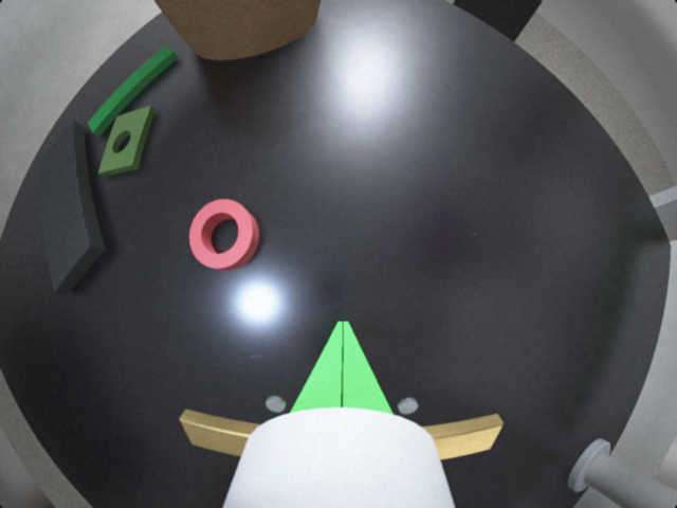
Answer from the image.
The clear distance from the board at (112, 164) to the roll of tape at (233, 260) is 11cm.
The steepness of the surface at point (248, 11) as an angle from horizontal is 83°.
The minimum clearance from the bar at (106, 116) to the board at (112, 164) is 2cm.
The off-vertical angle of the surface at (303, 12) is 9°.
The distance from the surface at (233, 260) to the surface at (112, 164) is 20cm.
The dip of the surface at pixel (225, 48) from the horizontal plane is 80°.
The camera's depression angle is 82°.
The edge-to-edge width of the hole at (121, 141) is 3cm.
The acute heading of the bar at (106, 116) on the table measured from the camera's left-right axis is 49°.
